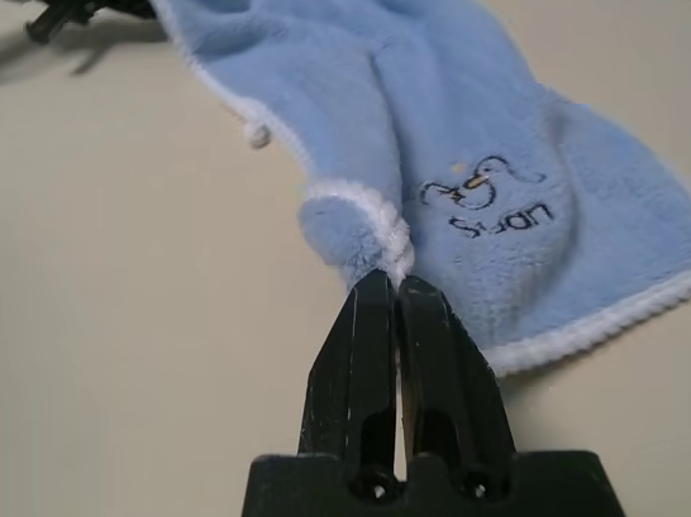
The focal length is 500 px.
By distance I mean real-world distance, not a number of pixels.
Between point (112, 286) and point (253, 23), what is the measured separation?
8.38 inches

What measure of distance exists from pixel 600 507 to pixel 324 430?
3.9 cm

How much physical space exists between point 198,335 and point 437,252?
10.7 centimetres

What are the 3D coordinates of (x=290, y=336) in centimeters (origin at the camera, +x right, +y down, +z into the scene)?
(-2.3, 3.3, 20.8)

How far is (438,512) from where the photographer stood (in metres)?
0.062

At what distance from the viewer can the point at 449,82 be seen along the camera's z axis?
251 mm

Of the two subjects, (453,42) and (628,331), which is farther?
(453,42)

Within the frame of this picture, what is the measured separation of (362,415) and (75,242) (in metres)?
0.231

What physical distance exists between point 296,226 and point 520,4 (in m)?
0.278

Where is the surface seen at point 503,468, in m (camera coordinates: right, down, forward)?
(0.022, 0.029, 0.070)

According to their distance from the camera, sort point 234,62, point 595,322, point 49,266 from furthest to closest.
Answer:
point 234,62 > point 49,266 > point 595,322

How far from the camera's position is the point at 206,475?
0.175 m

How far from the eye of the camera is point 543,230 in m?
0.184

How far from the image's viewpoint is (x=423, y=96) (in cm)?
25.1

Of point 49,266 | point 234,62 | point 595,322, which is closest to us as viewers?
point 595,322

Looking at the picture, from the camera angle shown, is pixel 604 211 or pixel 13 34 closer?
pixel 604 211

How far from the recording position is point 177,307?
8.81 inches

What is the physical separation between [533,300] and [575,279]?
20 mm

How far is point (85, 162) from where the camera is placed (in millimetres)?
304

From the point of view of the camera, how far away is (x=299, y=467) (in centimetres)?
6.7

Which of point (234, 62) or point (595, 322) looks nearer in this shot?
point (595, 322)

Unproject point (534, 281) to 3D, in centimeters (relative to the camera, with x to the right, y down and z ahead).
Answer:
(6.6, 0.8, 17.6)

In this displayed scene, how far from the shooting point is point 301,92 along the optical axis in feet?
0.939
